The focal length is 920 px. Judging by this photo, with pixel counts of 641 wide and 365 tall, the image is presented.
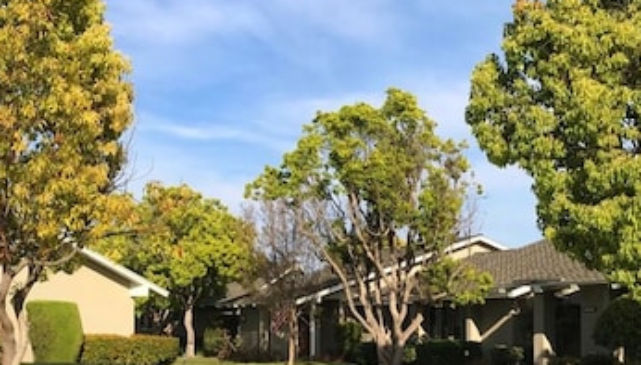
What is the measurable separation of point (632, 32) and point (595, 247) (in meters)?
3.34

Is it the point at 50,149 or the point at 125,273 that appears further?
the point at 125,273

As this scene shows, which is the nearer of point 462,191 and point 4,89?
point 4,89

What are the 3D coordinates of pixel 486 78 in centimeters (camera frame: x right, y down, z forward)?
(280, -175, 1572)

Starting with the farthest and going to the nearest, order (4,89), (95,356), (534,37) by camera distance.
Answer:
(95,356)
(534,37)
(4,89)

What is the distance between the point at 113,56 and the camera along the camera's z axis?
12.3 m

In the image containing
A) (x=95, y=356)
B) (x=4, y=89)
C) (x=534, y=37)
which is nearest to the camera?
(x=4, y=89)

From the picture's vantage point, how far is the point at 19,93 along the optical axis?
37.1ft

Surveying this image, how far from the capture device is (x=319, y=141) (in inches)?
1168

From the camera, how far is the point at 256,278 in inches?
1420

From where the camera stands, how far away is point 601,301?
74.3 feet

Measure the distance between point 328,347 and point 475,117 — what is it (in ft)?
80.3

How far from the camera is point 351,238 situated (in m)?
30.7

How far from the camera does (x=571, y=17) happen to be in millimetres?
15023

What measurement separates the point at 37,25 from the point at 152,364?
18337 mm

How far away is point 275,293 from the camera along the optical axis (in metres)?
35.1

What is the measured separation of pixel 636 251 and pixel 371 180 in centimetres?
1627

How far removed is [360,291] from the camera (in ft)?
102

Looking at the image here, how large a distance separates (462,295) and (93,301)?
11.3 meters

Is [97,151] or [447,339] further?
[447,339]

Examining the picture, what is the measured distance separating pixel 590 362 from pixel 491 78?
7135 millimetres

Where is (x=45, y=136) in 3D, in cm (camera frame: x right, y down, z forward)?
(-352, -59, 1176)

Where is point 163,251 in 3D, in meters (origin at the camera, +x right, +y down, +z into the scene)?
(-2.34, 1.03, 13.75)
